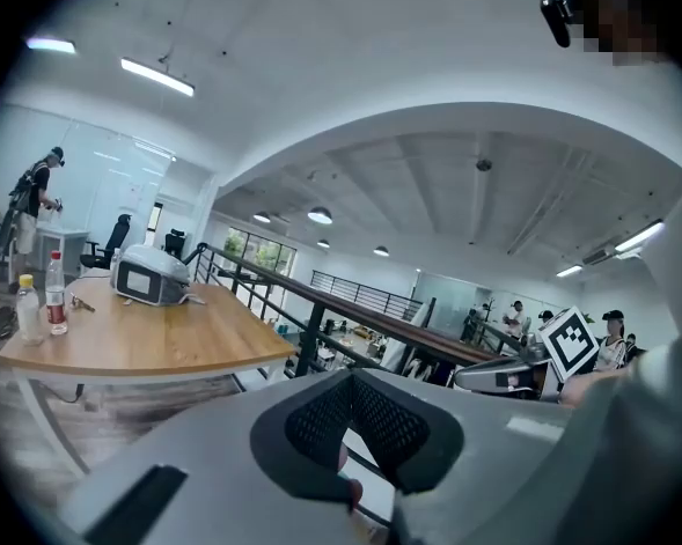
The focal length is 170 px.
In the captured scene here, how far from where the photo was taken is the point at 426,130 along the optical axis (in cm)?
86.3

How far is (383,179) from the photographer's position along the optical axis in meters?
3.72

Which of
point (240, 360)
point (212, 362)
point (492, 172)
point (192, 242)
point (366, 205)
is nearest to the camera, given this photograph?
point (212, 362)

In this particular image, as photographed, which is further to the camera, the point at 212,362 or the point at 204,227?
the point at 204,227

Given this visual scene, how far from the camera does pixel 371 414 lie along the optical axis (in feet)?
0.27

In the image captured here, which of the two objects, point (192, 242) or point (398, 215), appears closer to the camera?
point (192, 242)

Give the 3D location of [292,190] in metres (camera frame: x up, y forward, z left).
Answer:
(2.550, 5.112, 1.518)

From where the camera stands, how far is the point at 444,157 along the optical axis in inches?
96.91

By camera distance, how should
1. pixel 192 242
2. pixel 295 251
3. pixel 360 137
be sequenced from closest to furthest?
pixel 360 137, pixel 192 242, pixel 295 251

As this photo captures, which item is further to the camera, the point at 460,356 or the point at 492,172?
the point at 492,172

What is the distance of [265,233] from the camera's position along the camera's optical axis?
644.2 centimetres

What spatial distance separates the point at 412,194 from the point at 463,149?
179.2 cm

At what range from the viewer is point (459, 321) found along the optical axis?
5.15m

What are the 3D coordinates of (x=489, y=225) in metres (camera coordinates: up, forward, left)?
(1.324, 3.719, -3.930)

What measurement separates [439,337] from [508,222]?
483.0 centimetres

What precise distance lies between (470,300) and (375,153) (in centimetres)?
537.9

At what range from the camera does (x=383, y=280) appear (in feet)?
20.73

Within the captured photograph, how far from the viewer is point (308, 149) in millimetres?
1441

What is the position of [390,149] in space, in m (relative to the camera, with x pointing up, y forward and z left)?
(2.265, 2.779, -0.878)

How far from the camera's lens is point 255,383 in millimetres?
1216

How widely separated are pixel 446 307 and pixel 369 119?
20.092 feet

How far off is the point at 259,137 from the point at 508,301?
776.4cm

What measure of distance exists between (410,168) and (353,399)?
3.92 meters
